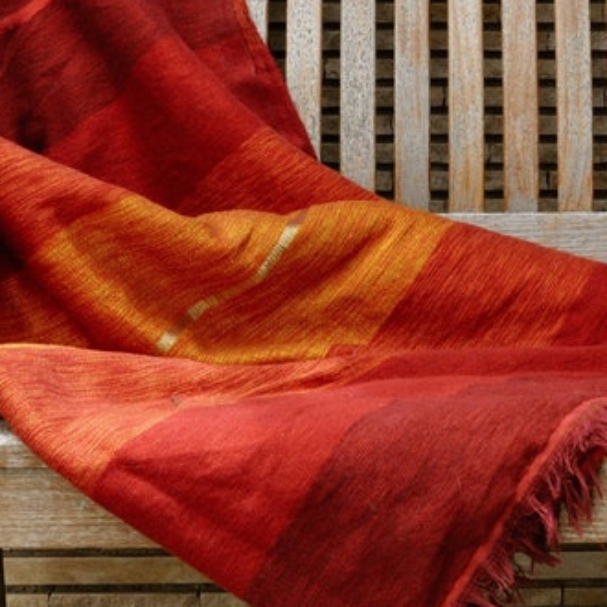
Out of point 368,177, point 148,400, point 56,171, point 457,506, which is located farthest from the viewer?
point 368,177

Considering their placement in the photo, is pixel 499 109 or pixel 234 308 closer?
pixel 234 308

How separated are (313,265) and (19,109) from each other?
1.46ft

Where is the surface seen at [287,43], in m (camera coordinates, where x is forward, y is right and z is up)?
(1.64, -0.02, 0.35)

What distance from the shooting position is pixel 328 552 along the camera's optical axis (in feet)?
3.25

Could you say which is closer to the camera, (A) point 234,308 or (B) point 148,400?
(B) point 148,400

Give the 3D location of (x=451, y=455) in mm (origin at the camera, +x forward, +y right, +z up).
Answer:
(975, 115, -117)

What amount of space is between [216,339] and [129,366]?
0.70 feet

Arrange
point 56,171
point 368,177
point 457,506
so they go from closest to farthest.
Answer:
point 457,506 → point 56,171 → point 368,177

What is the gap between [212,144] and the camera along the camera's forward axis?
152cm

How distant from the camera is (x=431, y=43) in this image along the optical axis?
1842 millimetres

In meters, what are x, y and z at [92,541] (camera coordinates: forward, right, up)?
(1.03, -0.17, -0.19)

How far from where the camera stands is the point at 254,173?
1.50 metres

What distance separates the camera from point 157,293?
1386 millimetres

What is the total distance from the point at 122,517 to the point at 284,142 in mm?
640

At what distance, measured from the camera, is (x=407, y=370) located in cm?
128

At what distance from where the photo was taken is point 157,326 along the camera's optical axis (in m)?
1.38

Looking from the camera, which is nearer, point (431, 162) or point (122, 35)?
point (122, 35)

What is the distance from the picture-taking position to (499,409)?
1.01 meters

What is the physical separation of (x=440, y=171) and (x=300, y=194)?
458mm

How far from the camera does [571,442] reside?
3.19ft

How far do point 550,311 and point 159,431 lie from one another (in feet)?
1.88

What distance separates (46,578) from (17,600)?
2.4 inches
